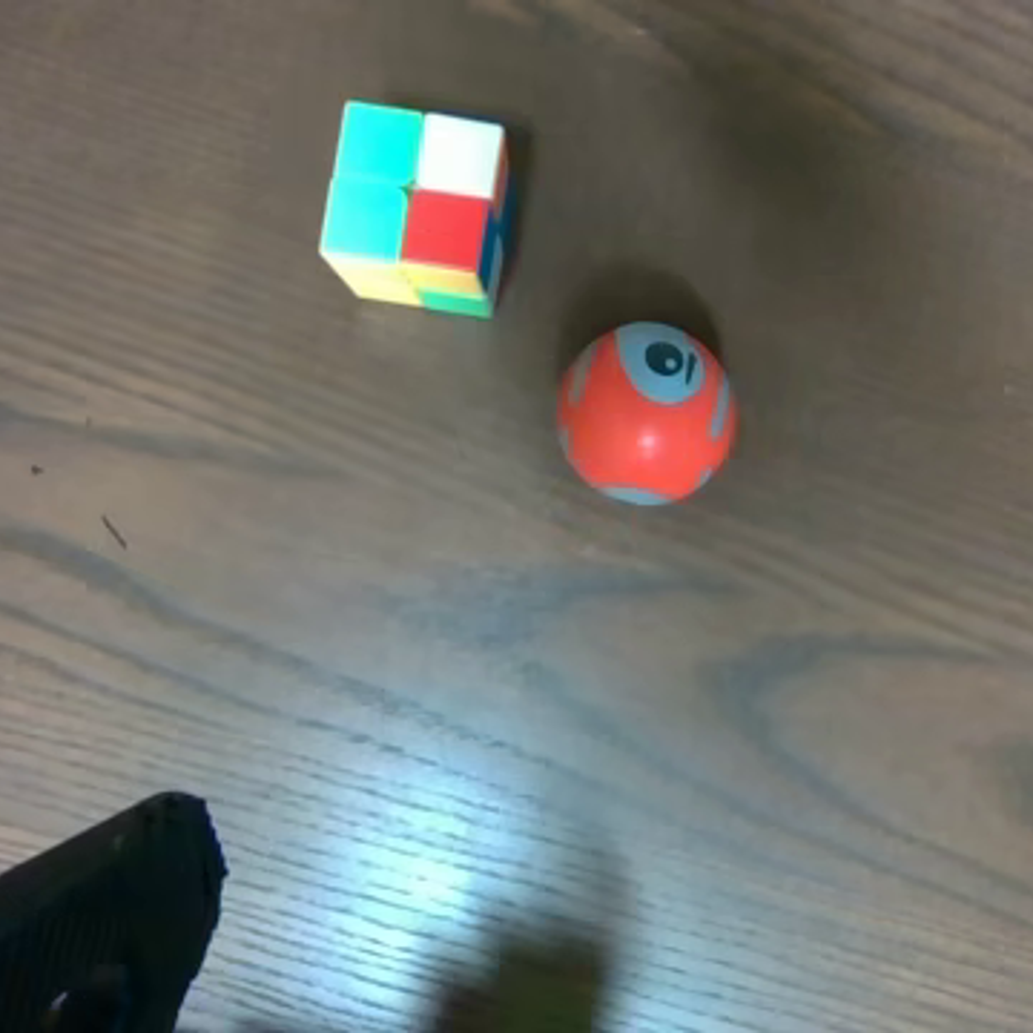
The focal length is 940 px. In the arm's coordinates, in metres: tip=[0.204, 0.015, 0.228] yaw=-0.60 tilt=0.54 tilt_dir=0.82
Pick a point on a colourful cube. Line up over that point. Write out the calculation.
Colourful cube: at (411, 242)
Spot straight below the gripper: (579, 660)
Error right in the picture ≈ -0.055 m
Error up in the picture ≈ 0.131 m
Picture right, in the arm's axes = (cos(yaw), sin(yaw)) = (cos(-0.60), sin(-0.60)) = (0.825, -0.565)
Picture up, in the arm's axes = (-sin(yaw), cos(yaw)) = (0.565, 0.825)
Move = error right × picture right + error up × picture up = -0.055 × (0.825, -0.565) + 0.131 × (0.565, 0.825) = (0.029, 0.139) m
New position = tip + move = (0.204, 0.015) + (0.029, 0.139) = (0.233, 0.154) m
Distance to move = √(0.029² + 0.139²) = 0.142 m
Already lined up (within 0.02 m)? 0.142 ≥ 0.02, so no
